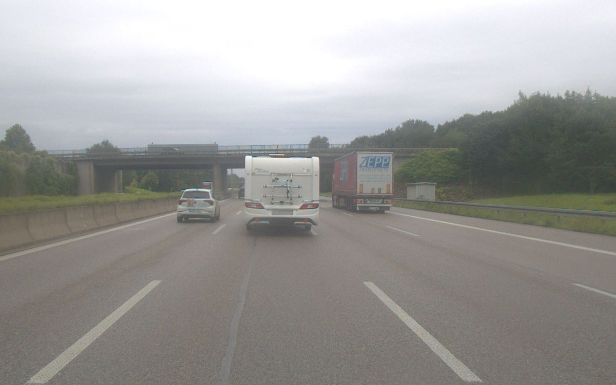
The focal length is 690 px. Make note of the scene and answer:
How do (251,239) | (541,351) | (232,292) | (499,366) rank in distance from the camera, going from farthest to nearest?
(251,239) > (232,292) > (541,351) > (499,366)

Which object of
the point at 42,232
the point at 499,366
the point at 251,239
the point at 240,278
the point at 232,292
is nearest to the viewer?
the point at 499,366

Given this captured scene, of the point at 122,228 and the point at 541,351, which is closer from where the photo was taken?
the point at 541,351

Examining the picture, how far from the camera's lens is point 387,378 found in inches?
220

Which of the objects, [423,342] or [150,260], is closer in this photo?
[423,342]

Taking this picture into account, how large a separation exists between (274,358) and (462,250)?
40.9 feet

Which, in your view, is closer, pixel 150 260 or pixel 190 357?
pixel 190 357

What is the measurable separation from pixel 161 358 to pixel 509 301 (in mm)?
5548

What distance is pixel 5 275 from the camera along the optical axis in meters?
11.7

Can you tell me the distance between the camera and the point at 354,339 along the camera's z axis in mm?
7031

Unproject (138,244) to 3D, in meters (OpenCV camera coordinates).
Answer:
(-4.51, 1.34, 18.16)

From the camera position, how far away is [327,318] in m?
8.28

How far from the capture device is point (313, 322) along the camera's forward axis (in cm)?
795

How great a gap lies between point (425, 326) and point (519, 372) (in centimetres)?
205

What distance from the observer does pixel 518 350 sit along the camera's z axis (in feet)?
22.1

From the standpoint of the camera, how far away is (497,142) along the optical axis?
8027 centimetres

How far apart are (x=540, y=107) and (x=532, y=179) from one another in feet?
26.9

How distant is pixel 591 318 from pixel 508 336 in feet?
5.56

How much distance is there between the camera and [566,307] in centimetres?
922

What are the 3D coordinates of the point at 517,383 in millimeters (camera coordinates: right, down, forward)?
(1663, 1448, 5519)

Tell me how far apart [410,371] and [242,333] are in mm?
2152

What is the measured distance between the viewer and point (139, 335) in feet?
23.3

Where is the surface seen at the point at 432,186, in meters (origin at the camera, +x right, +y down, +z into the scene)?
(14.11, -0.68, 78.25)
